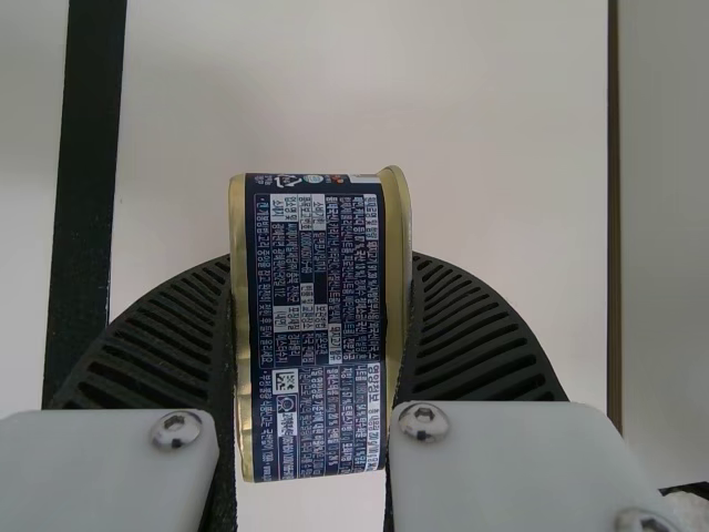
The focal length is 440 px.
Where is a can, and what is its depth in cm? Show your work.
Location: (318, 346)
Endpoints: (318, 174), (328, 474)
Size in the image = sqrt((328 - 318)^2 + (474 - 174)^2) = 300 px
Physical size: about 7.7 cm
Depth = focal length * physical size / size in the image = 440 * 7.7 / 300 = 11.3 cm
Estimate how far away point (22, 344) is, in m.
0.198
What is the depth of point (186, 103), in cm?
22.0
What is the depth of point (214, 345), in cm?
8.8
